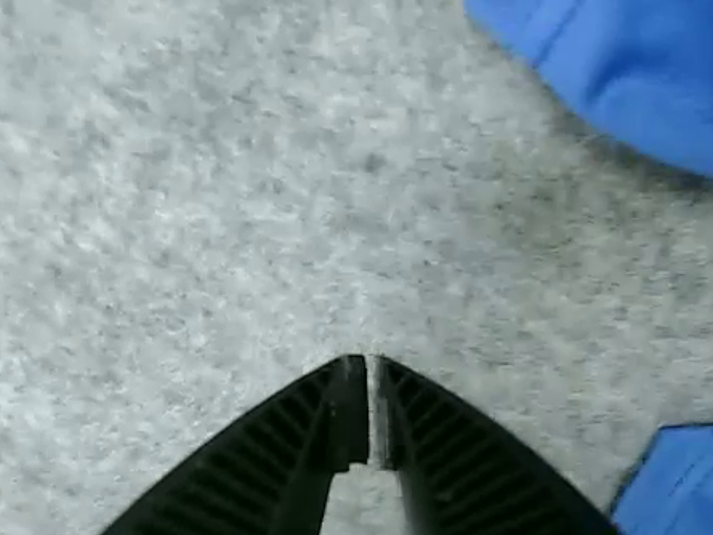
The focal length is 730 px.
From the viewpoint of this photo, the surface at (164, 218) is 6.4 in away.
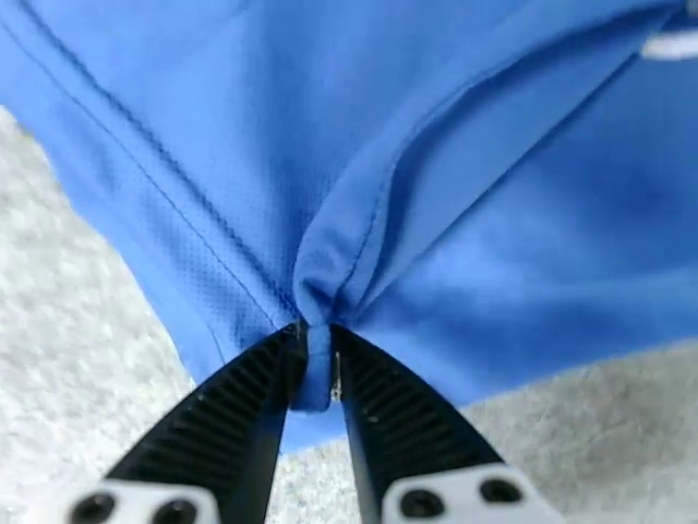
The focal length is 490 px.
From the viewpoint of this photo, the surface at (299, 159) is 5.1 in away.
